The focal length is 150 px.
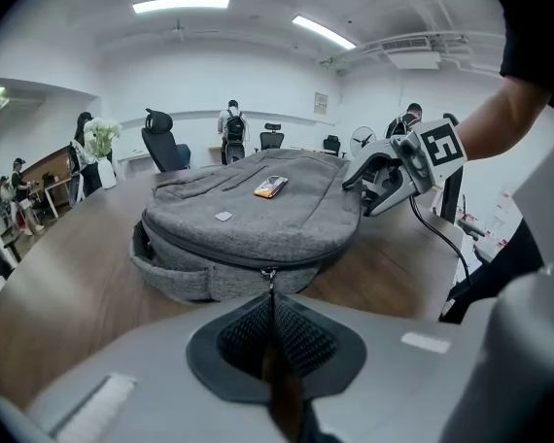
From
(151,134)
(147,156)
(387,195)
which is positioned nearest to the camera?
(387,195)

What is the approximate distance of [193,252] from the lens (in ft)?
0.423

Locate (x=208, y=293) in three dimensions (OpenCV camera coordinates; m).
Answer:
(-0.066, 0.071, 0.126)

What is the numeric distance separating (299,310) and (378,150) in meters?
0.264

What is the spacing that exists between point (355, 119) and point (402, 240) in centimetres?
409.9

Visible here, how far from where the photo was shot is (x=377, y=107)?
234.2cm

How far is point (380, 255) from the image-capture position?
19.8cm

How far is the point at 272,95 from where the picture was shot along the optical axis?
8.736ft

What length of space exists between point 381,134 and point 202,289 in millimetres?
3710

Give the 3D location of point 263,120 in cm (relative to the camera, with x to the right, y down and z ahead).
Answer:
(-27.5, -226.7, 291.9)

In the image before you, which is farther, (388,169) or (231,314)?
(388,169)

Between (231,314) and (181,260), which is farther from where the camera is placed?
(181,260)

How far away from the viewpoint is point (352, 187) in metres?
0.243

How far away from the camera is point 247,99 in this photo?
8.258 feet

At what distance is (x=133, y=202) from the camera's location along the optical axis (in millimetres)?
277

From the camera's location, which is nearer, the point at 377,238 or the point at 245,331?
the point at 245,331

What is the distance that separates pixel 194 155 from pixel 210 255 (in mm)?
3315

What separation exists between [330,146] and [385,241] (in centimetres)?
418.5

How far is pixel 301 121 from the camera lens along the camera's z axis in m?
3.253

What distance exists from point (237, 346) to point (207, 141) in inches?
133.71

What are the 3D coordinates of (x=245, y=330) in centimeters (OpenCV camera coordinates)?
(-1.9, 6.7, 7.6)

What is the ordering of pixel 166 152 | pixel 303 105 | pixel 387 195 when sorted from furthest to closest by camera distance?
pixel 303 105, pixel 166 152, pixel 387 195

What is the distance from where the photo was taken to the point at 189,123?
2302 mm
